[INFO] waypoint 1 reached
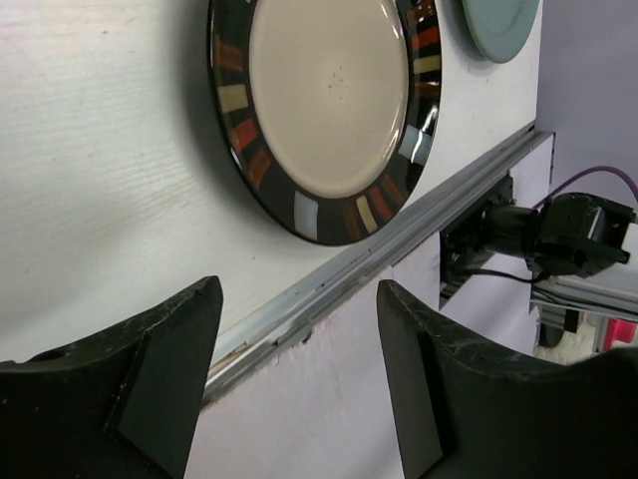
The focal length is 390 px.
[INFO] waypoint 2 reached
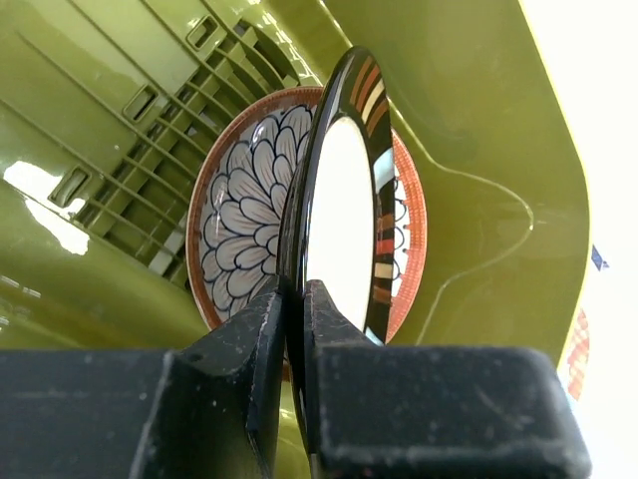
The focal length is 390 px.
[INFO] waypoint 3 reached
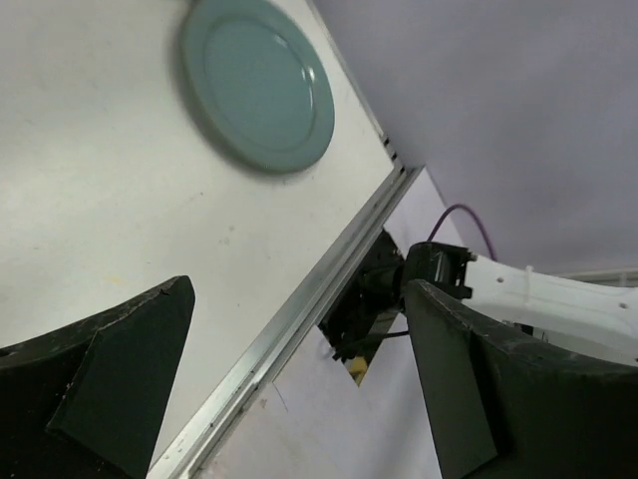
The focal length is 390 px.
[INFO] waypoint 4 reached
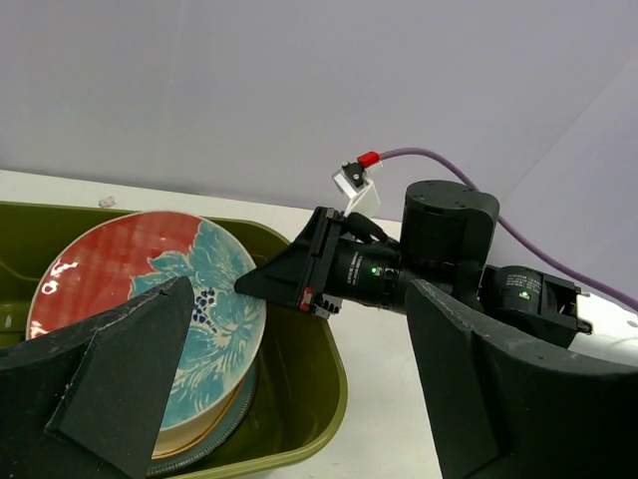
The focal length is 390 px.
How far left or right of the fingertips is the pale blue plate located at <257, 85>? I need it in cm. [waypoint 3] left 6.1 centimetres
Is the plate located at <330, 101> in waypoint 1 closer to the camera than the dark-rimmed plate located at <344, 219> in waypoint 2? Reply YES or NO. NO
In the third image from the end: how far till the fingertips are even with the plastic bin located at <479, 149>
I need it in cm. 15.3 centimetres
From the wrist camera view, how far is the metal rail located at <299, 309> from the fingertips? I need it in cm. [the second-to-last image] 32.5 centimetres
